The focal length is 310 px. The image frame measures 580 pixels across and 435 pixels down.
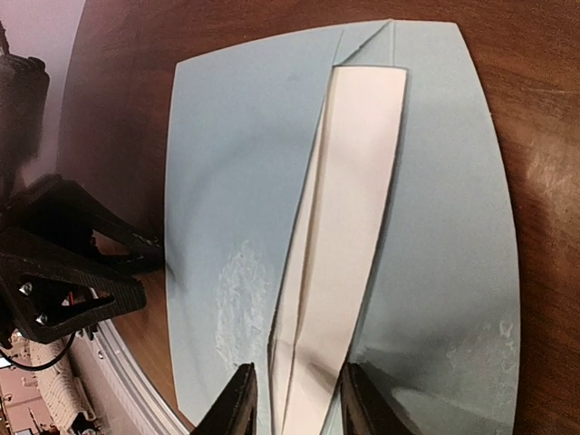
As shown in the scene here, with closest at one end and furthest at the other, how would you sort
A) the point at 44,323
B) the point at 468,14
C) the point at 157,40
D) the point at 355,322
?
the point at 468,14, the point at 355,322, the point at 44,323, the point at 157,40

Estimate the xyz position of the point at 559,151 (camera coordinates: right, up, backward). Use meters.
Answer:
(0.062, 0.015, -0.052)

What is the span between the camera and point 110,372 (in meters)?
0.28

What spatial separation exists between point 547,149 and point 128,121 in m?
0.22

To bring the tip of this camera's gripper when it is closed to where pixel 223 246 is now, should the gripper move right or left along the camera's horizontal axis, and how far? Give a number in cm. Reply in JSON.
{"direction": "left", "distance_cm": 3.1}

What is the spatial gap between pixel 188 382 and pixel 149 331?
50mm

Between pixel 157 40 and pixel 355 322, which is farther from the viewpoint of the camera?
pixel 157 40

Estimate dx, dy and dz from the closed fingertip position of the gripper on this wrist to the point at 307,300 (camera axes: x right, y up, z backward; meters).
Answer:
(0.003, 0.027, -0.006)

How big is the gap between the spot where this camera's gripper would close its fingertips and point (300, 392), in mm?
17

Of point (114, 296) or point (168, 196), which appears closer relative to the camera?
point (114, 296)

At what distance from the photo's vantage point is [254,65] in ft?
0.35

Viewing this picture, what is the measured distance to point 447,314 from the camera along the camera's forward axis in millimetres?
72

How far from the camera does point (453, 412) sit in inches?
2.76

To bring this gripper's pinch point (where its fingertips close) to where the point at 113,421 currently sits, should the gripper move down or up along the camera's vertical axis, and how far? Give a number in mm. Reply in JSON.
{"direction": "down", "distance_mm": 271}

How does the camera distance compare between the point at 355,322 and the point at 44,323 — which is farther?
the point at 44,323

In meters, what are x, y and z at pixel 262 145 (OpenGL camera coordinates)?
(-0.011, 0.025, -0.106)

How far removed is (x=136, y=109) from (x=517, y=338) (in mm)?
216

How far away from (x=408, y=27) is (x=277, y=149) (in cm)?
5.7

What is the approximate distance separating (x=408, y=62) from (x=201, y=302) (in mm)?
129

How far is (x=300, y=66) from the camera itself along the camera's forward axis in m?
0.09

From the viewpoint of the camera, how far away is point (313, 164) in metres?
0.09

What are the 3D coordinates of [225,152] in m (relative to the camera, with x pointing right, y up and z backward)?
(-0.027, 0.025, -0.118)

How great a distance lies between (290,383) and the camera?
10.6cm

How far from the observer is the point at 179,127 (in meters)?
0.14

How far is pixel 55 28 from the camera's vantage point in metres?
0.30

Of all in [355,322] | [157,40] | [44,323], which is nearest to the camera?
[355,322]

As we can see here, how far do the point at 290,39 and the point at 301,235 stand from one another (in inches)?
2.66
